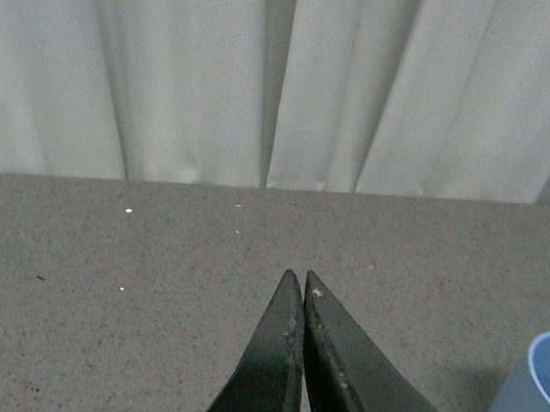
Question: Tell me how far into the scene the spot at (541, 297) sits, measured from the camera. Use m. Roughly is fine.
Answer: 0.46 m.

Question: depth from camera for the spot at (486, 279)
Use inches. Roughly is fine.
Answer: 19 in.

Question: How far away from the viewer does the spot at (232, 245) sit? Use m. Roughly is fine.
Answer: 0.48 m.

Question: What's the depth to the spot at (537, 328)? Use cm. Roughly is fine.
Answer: 42 cm.

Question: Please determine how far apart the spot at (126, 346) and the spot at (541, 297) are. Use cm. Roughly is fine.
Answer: 44 cm.

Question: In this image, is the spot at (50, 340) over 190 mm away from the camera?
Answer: Yes.

